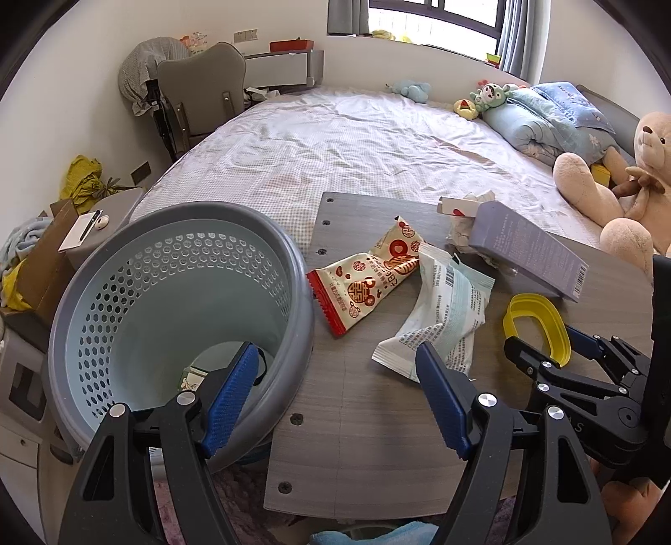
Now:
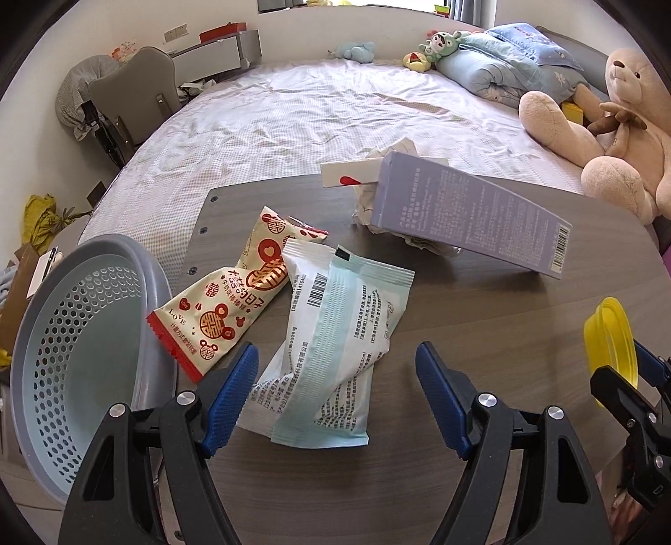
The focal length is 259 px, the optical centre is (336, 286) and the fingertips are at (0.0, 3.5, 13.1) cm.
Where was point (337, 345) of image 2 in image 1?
[463, 311]
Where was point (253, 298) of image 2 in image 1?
[393, 278]
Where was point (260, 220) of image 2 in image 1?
[396, 225]
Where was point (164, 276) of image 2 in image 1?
[298, 250]
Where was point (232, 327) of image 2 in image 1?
[374, 296]
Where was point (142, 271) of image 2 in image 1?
[282, 240]
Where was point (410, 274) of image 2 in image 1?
[492, 281]
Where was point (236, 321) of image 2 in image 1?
[377, 293]
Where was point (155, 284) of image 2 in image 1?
[297, 254]
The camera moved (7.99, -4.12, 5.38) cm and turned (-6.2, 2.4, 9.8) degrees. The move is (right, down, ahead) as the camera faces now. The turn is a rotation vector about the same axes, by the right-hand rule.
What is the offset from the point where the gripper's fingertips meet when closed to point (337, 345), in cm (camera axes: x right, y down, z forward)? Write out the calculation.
Same point in image 1: (463, 311)
Lens distortion: too large to triangulate
Depth ≈ 11.1 cm
Right of the camera = (x - centre x) · depth / focal length = (337 - 336) · 11.1 / 259 = 0.0 cm
Down from the camera = (y - centre y) · depth / focal length = (345 - 286) · 11.1 / 259 = 2.5 cm
Offset = (right, down, depth) - fingertips = (0.0, 2.5, 11.1) - (0.0, 3.5, 13.1) = (0.0, -1.0, -2.0) cm
Between the fingers? maybe
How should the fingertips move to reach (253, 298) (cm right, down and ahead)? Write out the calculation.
Same point in image 1: (393, 278)
Lens distortion: small
Without the rotation = (393, 278) rotated by (6.2, -2.4, -9.8) degrees = (378, 241)
Disparity in x = 378 - 253 = 125 px
Pixels from centre = 378 - 336 = 42 px
Depth = (focal length · move right - pixels from centre · move ahead) / disparity = (259 · 7.99 - 42 · 5.38) / 125 = (2069.41 - 225.96) / 125 = 1843.45 / 125 = 14.7 cm
Right of the camera ≈ -4.9 cm
Down from the camera ≈ 0.7 cm
Offset = (right, down, depth) - fingertips = (-4.9, 0.7, 14.7) - (0.0, 3.5, 13.1) = (-4.9, -2.8, 1.6) cm
Between the fingers? no
